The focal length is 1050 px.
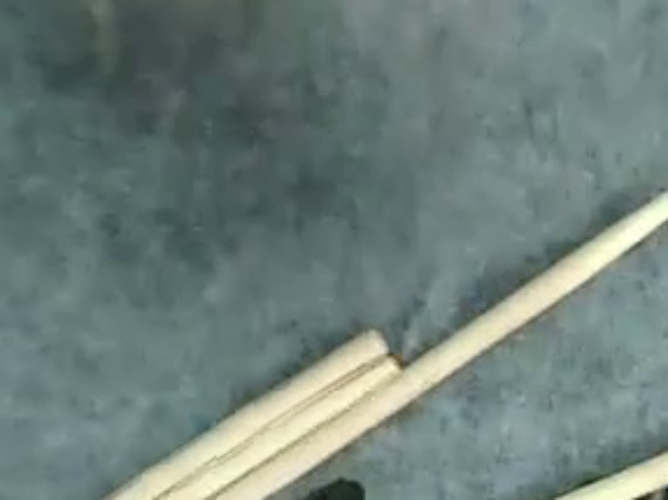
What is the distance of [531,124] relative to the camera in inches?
7.61

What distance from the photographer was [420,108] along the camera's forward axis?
0.199m

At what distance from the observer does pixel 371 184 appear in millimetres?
201

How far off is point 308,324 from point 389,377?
20 millimetres

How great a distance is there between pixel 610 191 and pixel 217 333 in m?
0.081

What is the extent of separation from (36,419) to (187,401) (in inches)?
1.31

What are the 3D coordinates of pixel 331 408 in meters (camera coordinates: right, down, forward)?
(-0.001, 0.030, 0.201)

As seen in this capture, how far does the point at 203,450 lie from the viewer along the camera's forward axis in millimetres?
208

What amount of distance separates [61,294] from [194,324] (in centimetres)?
2.9

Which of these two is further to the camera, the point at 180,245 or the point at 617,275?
the point at 180,245

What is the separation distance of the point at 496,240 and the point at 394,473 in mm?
50

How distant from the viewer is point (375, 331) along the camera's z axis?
20.1cm

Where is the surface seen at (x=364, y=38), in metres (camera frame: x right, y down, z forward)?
(0.006, -0.040, 0.201)

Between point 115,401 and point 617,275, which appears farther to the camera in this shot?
point 115,401

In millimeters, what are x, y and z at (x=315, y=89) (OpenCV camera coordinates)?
(-3, -31, 204)

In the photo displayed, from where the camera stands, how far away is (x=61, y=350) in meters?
0.219

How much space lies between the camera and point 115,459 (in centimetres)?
21.7

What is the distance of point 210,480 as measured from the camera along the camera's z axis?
8.18 inches

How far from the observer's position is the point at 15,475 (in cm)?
22.3
